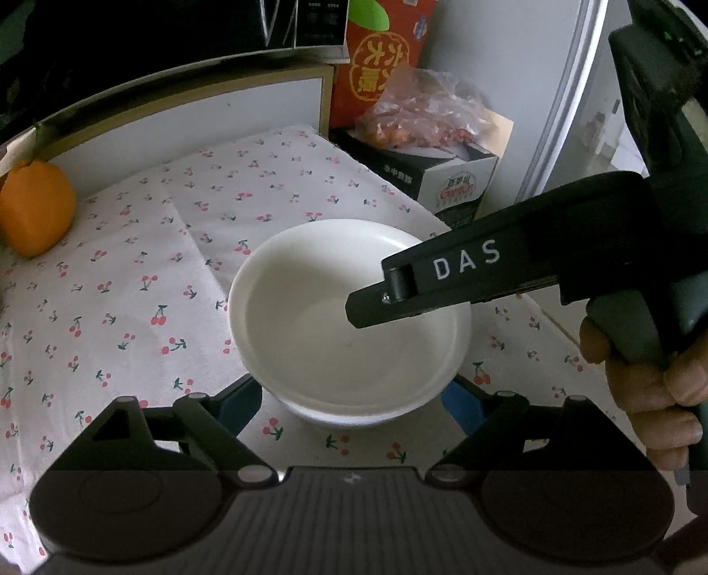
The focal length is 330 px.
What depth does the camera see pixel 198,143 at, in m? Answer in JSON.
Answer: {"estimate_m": 0.352}
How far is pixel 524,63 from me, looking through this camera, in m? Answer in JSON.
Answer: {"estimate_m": 0.469}
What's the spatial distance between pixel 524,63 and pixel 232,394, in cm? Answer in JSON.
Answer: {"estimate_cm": 74.1}
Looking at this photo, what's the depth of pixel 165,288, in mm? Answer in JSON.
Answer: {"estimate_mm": 214}
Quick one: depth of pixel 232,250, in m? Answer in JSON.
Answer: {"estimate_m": 0.245}
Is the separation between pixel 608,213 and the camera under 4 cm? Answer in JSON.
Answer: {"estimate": false}
